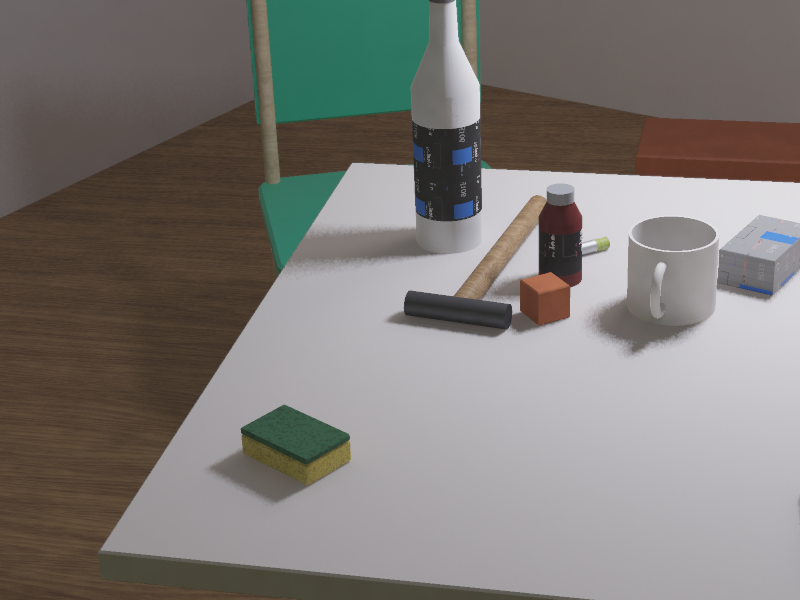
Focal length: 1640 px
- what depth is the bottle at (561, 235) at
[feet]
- 5.7 ft
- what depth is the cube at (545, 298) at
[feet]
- 5.5 ft
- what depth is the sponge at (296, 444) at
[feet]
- 4.7 ft
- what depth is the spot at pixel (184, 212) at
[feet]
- 13.5 ft
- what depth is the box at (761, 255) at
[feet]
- 5.7 ft
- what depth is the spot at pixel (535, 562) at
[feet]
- 4.3 ft
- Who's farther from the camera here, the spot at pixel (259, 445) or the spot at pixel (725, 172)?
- the spot at pixel (725, 172)
